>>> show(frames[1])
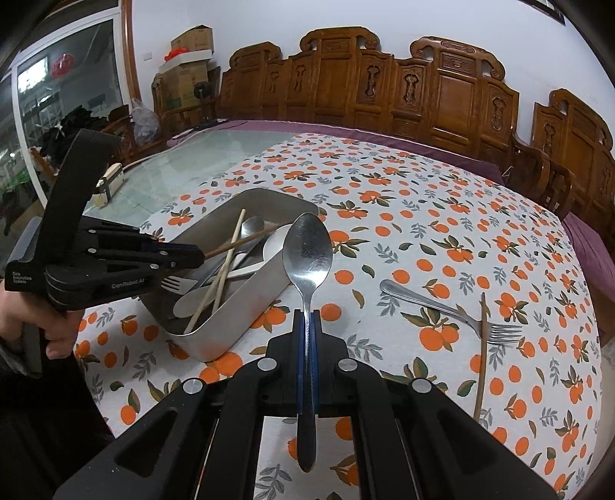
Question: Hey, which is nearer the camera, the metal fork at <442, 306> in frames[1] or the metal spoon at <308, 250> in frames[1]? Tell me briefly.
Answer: The metal spoon is in front.

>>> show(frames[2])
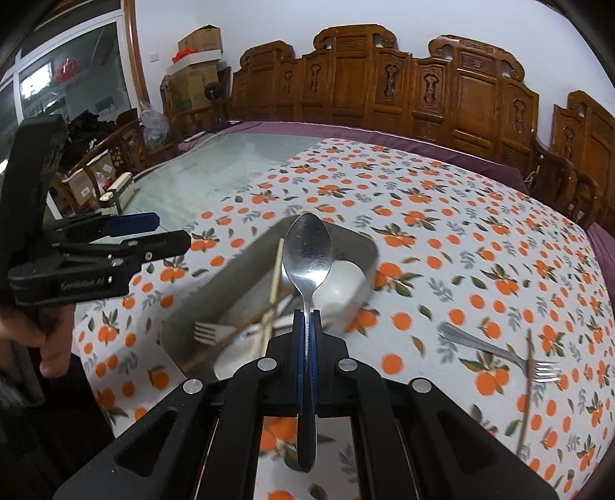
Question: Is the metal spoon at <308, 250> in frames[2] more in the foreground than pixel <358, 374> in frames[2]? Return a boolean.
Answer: False

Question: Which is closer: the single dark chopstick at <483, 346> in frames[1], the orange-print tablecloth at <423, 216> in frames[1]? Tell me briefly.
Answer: The single dark chopstick.

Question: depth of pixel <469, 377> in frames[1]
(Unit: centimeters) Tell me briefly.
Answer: I'd estimate 16.2cm.

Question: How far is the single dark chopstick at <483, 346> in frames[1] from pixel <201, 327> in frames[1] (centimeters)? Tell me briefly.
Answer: It comes to 26.3cm.

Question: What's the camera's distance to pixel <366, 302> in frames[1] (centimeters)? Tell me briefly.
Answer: Roughly 23.6cm.

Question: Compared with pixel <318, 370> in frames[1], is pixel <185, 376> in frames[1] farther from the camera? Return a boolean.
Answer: True

